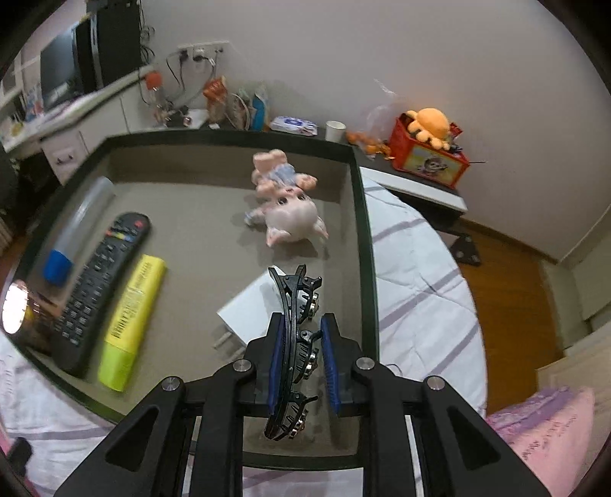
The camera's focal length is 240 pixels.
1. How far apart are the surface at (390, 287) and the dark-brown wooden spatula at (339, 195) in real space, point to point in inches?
Not in the image.
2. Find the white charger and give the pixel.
(252, 310)
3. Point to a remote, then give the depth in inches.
(99, 283), 5.0 inches
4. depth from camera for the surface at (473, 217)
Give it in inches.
49.8 inches.
